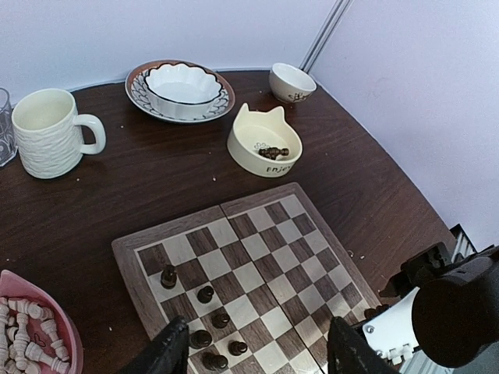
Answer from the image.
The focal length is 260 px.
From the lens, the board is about thirty-one centimetres away.
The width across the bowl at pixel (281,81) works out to ten centimetres.
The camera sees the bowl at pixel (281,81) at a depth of fifty-four centimetres.
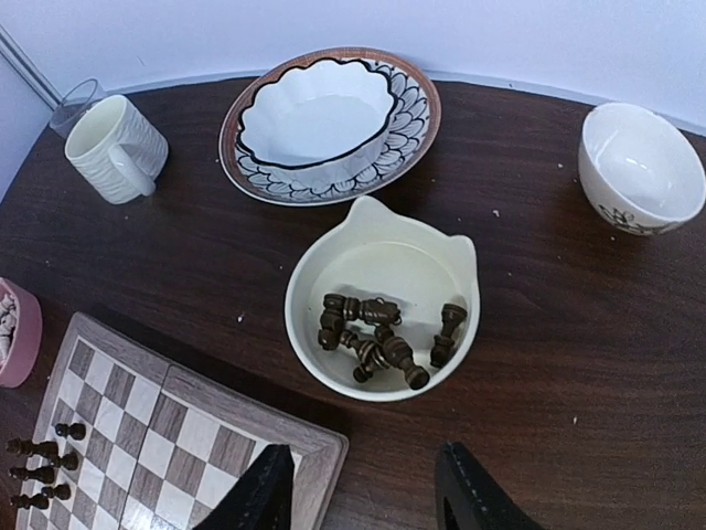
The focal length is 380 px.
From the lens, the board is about twenty-three centimetres away.
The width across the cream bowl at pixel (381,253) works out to thirteen centimetres.
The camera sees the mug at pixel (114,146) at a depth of thirty centimetres.
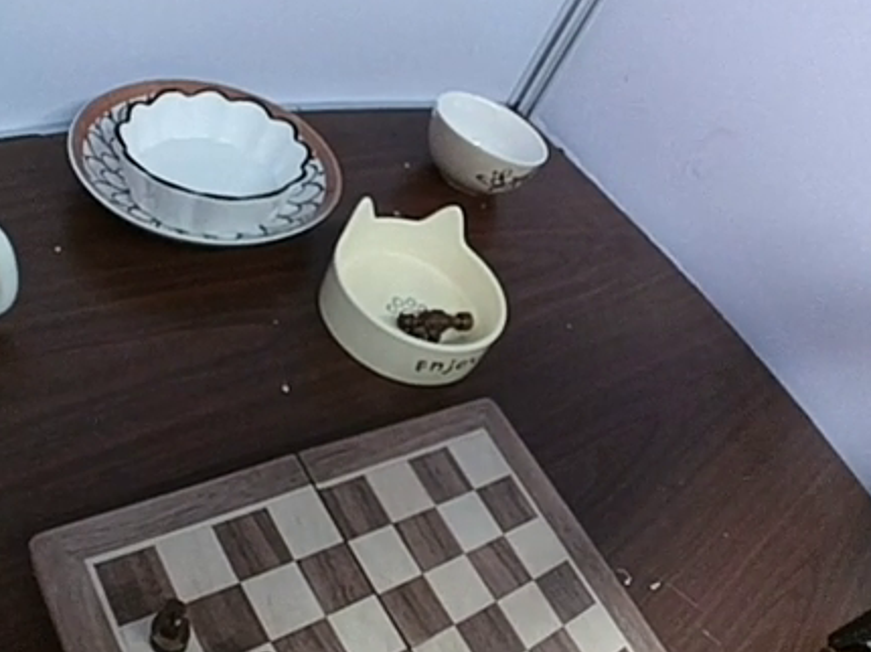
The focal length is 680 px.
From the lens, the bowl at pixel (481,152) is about fifty-seven centimetres away.
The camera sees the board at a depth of thirty-two centimetres.
